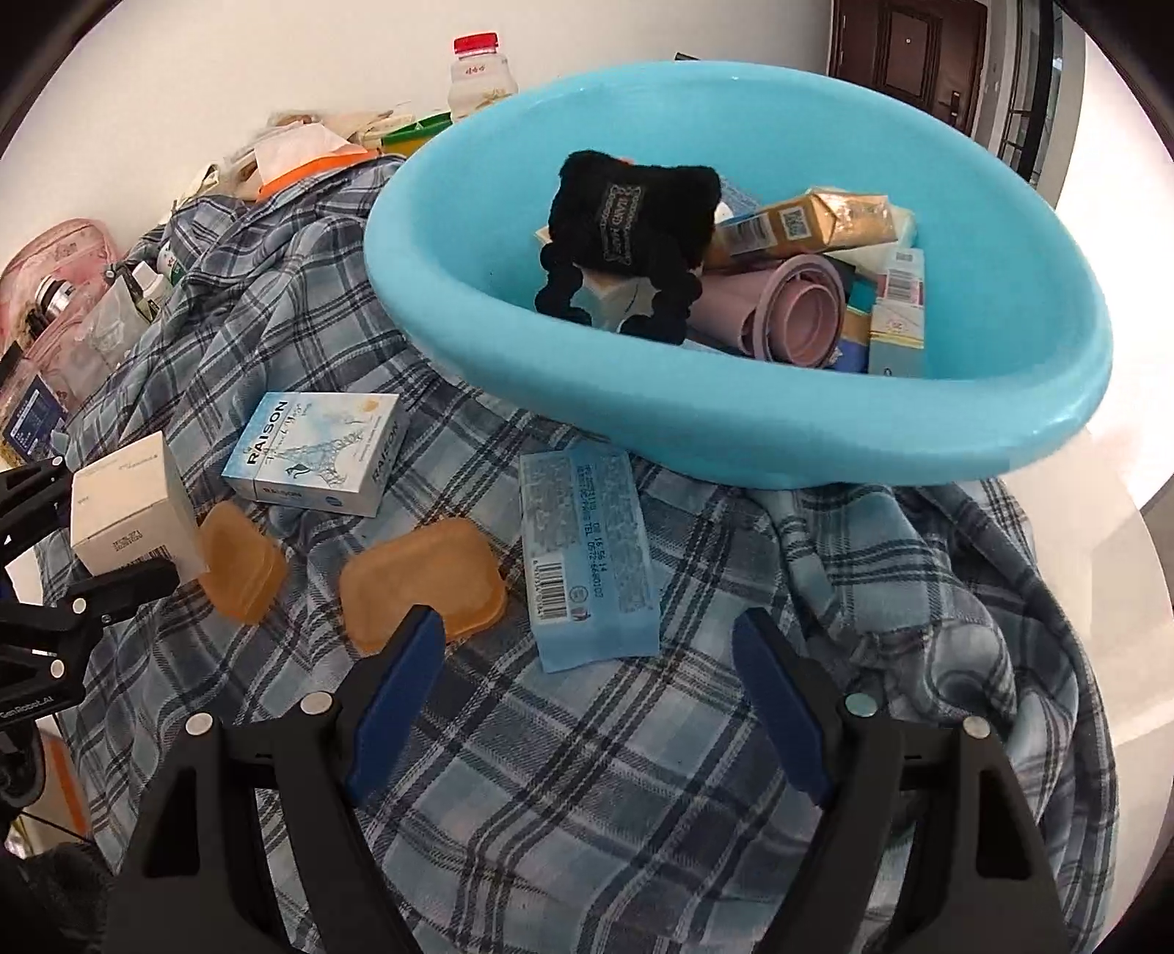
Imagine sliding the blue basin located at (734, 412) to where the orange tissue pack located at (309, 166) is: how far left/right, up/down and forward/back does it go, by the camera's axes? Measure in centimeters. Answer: 30.3 cm left; 31.9 cm up; 23.5 cm forward
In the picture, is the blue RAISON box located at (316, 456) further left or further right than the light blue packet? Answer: Left
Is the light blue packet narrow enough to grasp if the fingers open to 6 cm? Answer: Yes
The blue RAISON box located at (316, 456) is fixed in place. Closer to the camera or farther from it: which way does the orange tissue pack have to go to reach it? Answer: Closer
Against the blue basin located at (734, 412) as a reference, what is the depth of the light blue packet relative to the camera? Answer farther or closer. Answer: Farther
